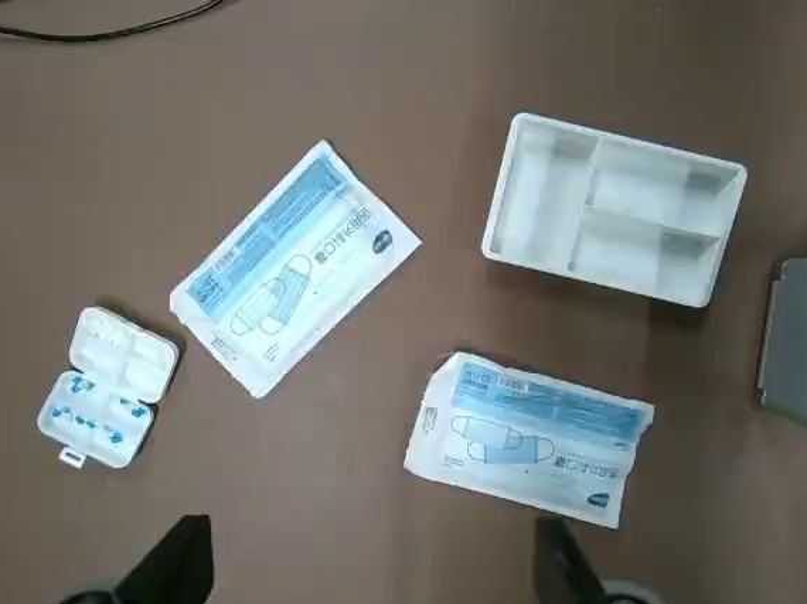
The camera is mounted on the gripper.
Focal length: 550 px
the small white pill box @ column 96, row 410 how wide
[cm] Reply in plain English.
Measured across, the small white pill box @ column 96, row 410 comes to 11.0 centimeters.
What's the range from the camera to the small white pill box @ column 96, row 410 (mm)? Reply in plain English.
The small white pill box @ column 96, row 410 sits 602 millimeters from the camera.
